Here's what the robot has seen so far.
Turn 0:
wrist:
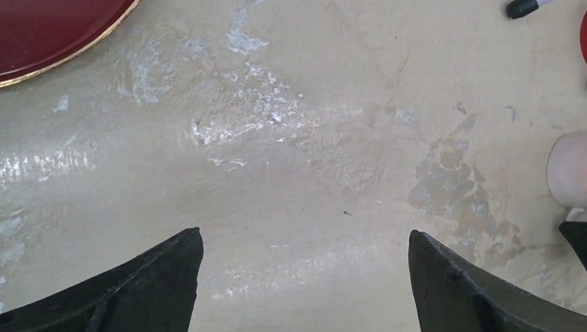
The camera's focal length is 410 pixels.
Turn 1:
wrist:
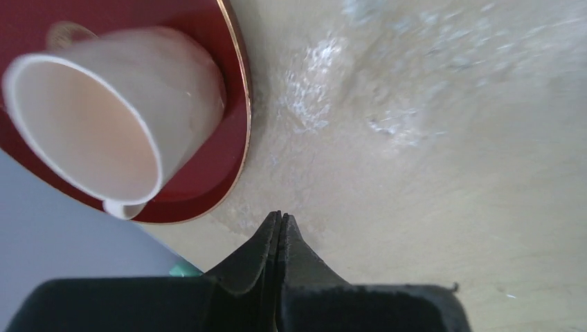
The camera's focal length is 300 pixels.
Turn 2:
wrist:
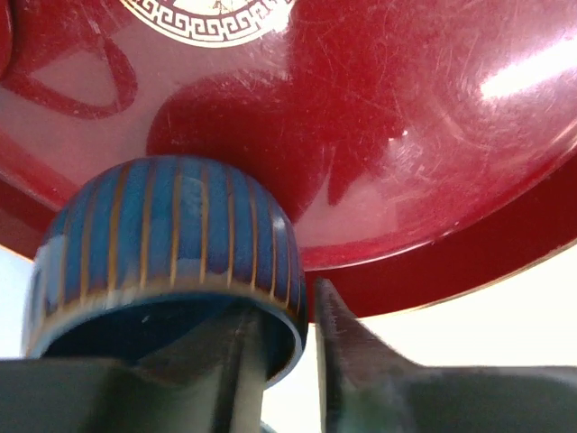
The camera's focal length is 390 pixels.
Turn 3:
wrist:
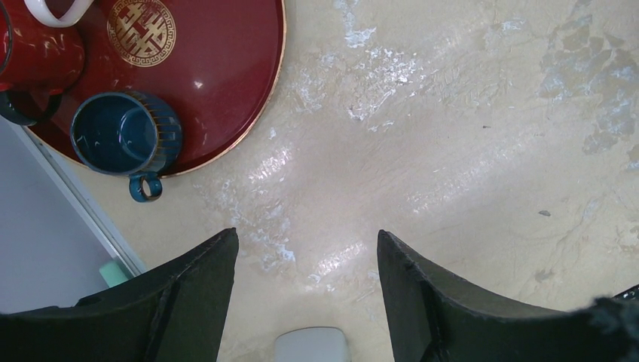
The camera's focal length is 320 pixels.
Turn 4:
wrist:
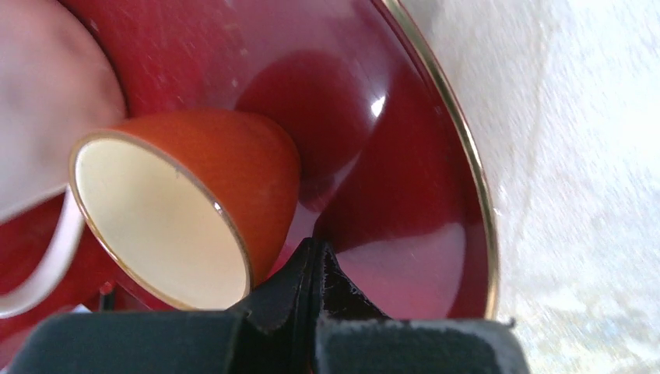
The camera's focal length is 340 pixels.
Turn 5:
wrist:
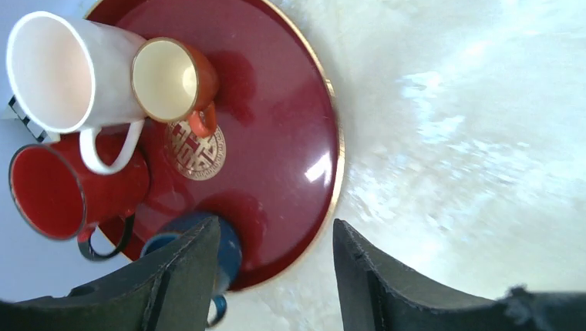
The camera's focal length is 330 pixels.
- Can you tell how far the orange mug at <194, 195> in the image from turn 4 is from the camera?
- Maybe 8.5 cm.
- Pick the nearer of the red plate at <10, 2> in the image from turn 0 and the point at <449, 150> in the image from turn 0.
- the red plate at <10, 2> in the image from turn 0
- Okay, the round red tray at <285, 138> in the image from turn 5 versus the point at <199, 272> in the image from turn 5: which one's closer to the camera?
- That would be the point at <199, 272> in the image from turn 5.
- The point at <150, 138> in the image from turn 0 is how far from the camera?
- 30.9 cm, roughly.
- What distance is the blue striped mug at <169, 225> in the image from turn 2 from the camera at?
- Somewhere near 10.7 cm.
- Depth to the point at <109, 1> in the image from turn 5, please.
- 30.4 cm, roughly.
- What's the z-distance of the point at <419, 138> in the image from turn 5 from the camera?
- Estimated at 26.8 cm.
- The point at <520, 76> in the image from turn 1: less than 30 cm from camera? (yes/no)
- Yes.
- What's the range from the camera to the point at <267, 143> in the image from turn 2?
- I'd estimate 14.6 cm.
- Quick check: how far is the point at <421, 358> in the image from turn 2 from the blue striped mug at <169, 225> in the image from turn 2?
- That's roughly 18.4 cm.
